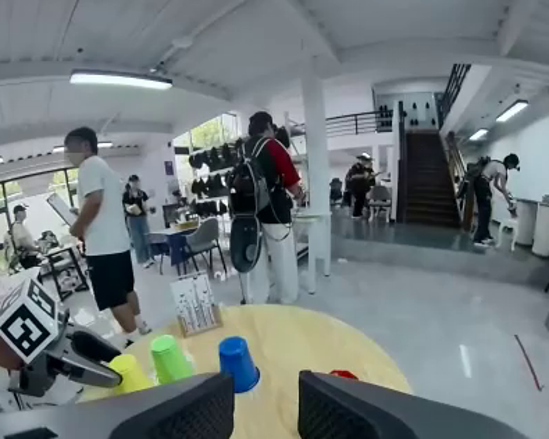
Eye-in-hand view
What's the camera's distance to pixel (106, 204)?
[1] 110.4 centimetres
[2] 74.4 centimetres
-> 1
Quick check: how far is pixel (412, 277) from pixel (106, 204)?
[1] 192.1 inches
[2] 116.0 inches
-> 2
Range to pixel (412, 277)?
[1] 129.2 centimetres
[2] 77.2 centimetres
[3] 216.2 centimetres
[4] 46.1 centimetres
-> 3
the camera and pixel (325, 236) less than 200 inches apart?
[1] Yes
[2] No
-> 1
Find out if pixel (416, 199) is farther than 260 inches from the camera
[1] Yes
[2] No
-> 2
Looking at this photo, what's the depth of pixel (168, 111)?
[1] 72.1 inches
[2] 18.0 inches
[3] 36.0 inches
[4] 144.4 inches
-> 4
